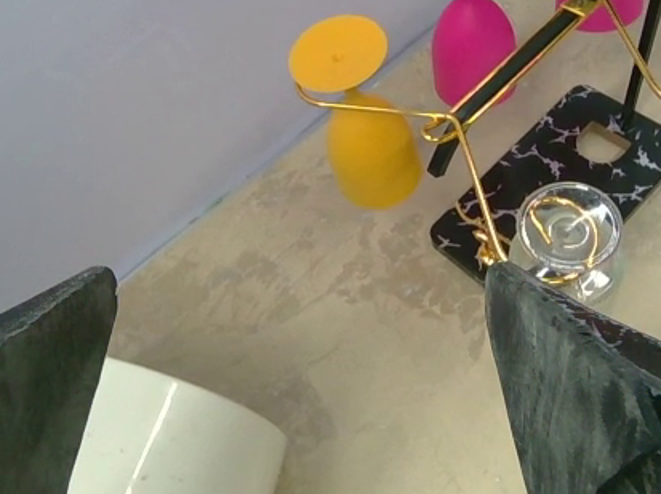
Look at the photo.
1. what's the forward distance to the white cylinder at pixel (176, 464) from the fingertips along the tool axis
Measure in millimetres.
The fingertips would draw even with the white cylinder at pixel (176, 464) after a forward move of 46 mm.
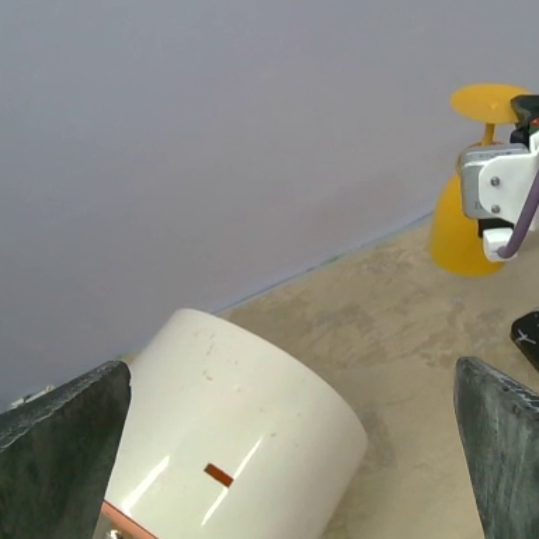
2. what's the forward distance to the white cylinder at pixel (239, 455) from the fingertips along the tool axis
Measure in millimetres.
The fingertips would draw even with the white cylinder at pixel (239, 455) after a forward move of 95 mm.
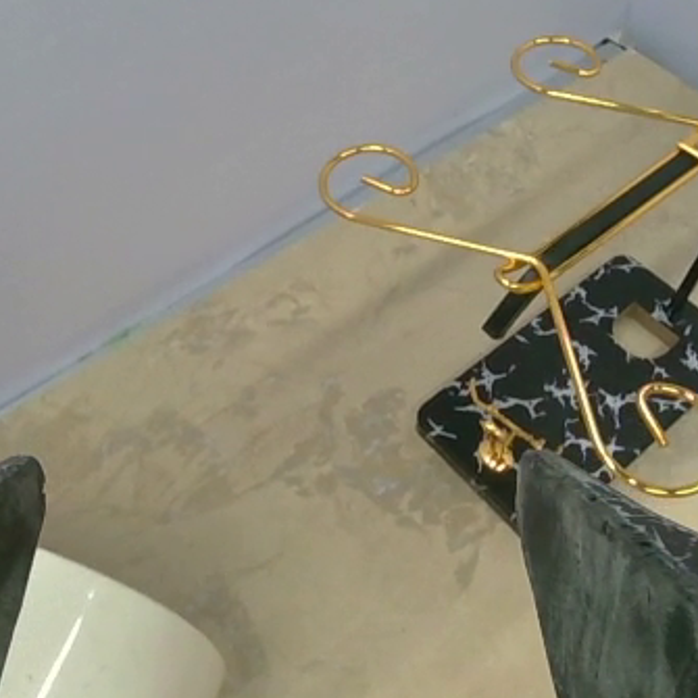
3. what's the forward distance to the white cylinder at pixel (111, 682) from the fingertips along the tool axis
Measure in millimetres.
The fingertips would draw even with the white cylinder at pixel (111, 682) after a forward move of 44 mm.
